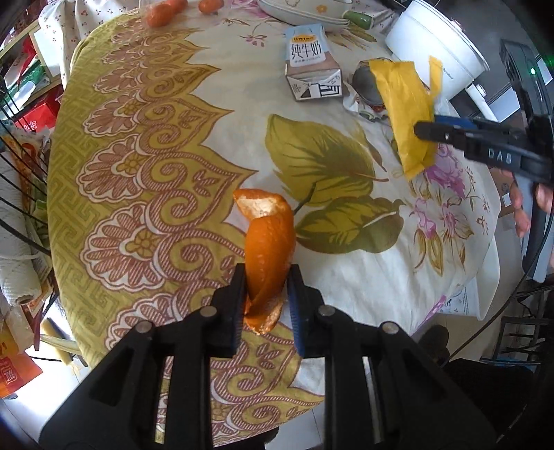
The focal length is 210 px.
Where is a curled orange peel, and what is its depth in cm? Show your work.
Pixel: (268, 235)
Edge pixels: (244, 262), (291, 258)
Apparent span = sqrt((291 - 244)^2 + (262 - 258)^2) = 47 px
Physical span: about 2.4 cm
Depth = focal length * physical span / apparent span = 210 * 2.4 / 47 = 10.7 cm
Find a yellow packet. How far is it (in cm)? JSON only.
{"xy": [405, 104], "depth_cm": 14.5}
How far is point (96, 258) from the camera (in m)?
0.103
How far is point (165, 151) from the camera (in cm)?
13.5
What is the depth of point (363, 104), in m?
0.196
